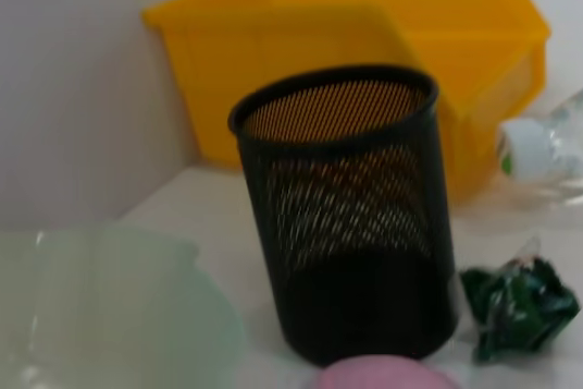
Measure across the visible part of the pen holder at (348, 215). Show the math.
True size ≈ 7.7 cm
Opposite edges: (257, 224), (447, 206)
Size in pixels = √((447 − 257)² + (224 − 206)²) = 191 px
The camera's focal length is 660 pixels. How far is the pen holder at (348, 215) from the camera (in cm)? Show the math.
Distance = focal length × true size / size in pixels = 660 × 7.7 / 191 = 26.6 cm
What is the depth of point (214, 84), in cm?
43.3
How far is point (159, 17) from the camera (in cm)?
42.9
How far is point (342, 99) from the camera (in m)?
0.30
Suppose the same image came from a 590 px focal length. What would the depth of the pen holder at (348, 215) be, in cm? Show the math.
Distance = focal length × true size / size in pixels = 590 × 7.7 / 191 = 23.8 cm
